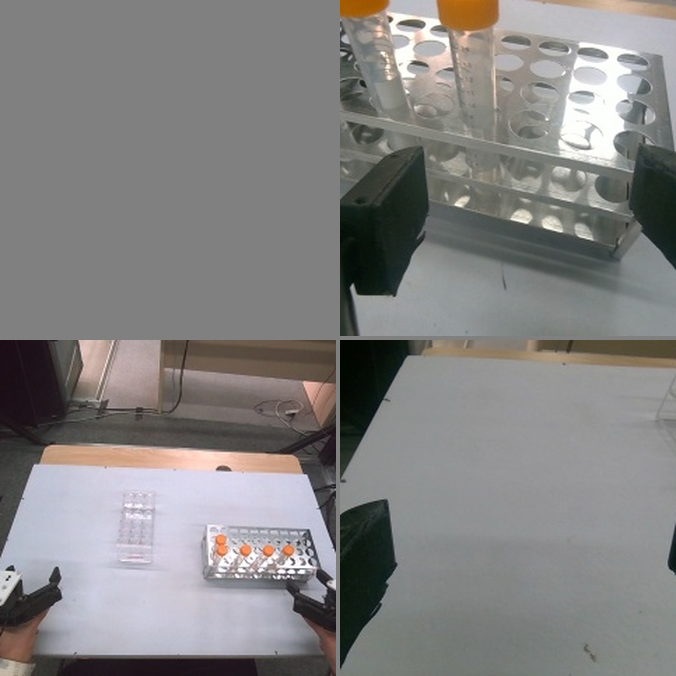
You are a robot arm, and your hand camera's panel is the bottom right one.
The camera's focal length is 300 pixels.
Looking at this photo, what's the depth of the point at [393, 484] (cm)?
20.4 cm

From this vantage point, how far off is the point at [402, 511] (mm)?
188 mm

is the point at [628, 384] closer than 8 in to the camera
No

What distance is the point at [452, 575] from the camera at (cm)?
15.9 cm

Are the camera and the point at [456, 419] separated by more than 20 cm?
Yes

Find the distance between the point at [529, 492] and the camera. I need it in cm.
21.3 cm

